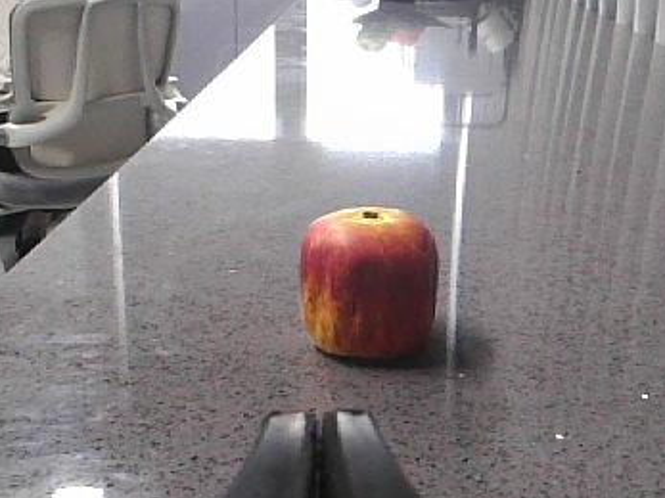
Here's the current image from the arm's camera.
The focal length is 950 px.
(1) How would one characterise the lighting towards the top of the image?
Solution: Very bright, with overexposed glare.
(2) What is the distance between the camera and the spot at x=62, y=27? [feet] A rough figure will do.
Solution: about 7ft
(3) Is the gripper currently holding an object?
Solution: No, the gripper is not holding anything.
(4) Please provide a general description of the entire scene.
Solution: A red and yellow apple rests on a glossy, speckled grey surface, with the dark tips of a gripper visible at the bottom edge. A light-coloured chair stands to the left, beyond the edge of the surface. Bright reflections and blurred objects appear towards the top.
